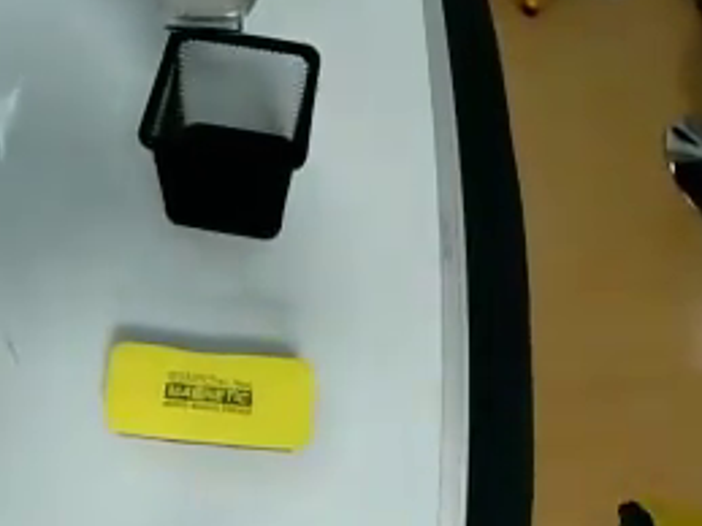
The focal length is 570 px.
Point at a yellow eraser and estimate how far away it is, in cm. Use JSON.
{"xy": [242, 399], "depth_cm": 29.0}
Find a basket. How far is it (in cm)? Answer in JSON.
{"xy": [242, 98], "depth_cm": 32.2}
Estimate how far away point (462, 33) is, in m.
0.434
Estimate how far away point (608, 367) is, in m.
1.201
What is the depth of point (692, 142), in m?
1.470
